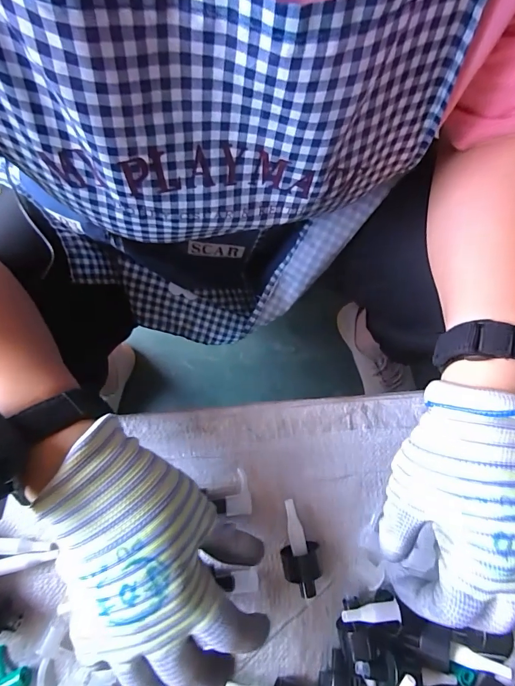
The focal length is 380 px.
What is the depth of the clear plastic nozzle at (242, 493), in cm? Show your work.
Edges: (239, 468), (241, 516)
True size ≈ 4.0 cm
Apparent size = √((241 − 239)² + (516 − 468)²) = 48 px
Distance from the camera = focal length × true size / apparent size = 380 × 4.0 / 48 = 31.7 cm
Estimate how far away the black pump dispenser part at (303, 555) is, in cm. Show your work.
Edges: (293, 500), (302, 596)
True size ≈ 7.6 cm
Apparent size = √((302 − 293)² + (596 − 500)²) = 96 px
Distance from the camera = focal length × true size / apparent size = 380 × 7.6 / 96 = 30.1 cm
